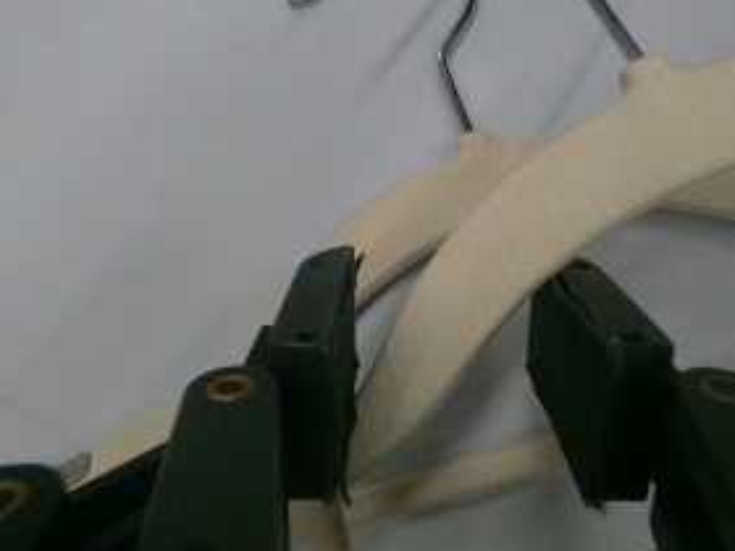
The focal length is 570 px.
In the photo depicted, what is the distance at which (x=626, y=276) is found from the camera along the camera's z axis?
0.124 meters

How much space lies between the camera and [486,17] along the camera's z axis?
154mm

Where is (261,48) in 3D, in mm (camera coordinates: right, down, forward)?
(-30, -65, 163)

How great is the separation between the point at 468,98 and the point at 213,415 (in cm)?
11.0

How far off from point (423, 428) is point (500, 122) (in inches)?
3.05

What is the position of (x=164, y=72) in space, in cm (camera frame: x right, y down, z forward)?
(-5.9, -5.9, 16.6)

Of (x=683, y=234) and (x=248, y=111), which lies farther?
(x=248, y=111)

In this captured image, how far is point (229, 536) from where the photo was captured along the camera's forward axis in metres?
0.050

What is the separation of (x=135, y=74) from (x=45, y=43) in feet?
0.118

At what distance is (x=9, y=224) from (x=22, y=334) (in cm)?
3.3

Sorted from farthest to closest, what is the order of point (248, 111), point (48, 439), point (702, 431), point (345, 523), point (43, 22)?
point (43, 22) → point (248, 111) → point (48, 439) → point (345, 523) → point (702, 431)

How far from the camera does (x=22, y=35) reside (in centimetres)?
18.1

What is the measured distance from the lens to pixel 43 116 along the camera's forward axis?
0.551 feet

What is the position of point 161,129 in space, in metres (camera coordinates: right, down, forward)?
(-0.057, -0.041, 0.159)

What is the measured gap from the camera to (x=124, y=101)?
16.5cm

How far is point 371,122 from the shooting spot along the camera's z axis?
148mm

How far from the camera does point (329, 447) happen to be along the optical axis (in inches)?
3.08

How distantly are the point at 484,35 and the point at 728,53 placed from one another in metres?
0.061

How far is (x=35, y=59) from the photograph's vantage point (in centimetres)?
17.6

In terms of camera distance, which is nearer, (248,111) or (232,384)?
(232,384)

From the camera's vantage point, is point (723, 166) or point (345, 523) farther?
point (345, 523)

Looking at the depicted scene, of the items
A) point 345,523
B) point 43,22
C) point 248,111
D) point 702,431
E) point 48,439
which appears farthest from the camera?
point 43,22
